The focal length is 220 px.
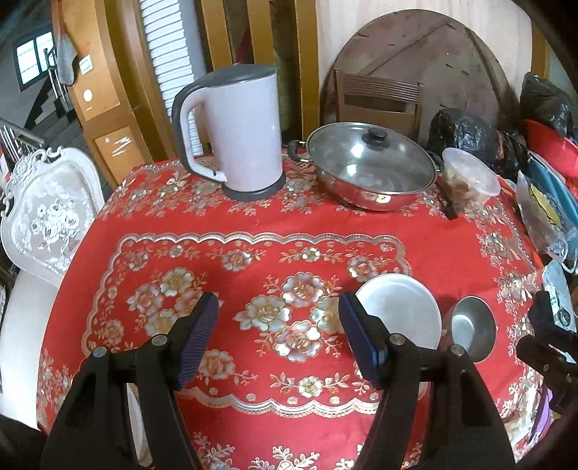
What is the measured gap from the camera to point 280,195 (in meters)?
0.444

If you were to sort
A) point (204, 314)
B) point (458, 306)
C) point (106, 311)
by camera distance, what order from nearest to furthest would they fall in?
1. point (204, 314)
2. point (458, 306)
3. point (106, 311)

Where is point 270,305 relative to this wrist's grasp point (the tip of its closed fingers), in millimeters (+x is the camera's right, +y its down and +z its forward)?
(-10, 61, 173)

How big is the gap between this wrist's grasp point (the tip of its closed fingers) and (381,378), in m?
0.080

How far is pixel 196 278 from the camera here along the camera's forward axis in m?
0.338

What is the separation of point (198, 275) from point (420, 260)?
0.372 m

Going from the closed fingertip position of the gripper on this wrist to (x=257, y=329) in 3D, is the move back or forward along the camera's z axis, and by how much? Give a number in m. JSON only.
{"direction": "forward", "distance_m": 0.152}

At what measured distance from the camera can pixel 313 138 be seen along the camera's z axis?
17.11 inches

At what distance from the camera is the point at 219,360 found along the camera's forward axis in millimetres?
257

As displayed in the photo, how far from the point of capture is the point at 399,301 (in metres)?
0.263

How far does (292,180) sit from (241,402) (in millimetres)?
422

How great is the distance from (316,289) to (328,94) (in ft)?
2.919

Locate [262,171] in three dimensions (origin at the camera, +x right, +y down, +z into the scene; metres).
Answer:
(-0.029, -0.124, 0.406)

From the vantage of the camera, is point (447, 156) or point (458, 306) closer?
point (458, 306)

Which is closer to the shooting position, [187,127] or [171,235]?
[187,127]

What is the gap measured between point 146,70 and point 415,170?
1.070m

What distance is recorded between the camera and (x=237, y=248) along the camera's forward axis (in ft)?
1.212

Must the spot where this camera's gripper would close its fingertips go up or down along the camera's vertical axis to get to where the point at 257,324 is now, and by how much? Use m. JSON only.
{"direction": "down", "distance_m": 0.084}

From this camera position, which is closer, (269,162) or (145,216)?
(269,162)

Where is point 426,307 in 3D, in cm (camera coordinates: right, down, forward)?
(19.8, 9.4, 23.8)

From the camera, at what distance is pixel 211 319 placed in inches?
4.23

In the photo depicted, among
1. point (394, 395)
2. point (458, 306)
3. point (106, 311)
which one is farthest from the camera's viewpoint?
point (106, 311)

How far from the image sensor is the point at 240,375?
244 mm

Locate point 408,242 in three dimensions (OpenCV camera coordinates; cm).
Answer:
(23.1, 0.9, 34.9)

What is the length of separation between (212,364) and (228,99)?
0.375 meters

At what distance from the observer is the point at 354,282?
31.4 cm

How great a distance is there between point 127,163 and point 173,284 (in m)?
0.997
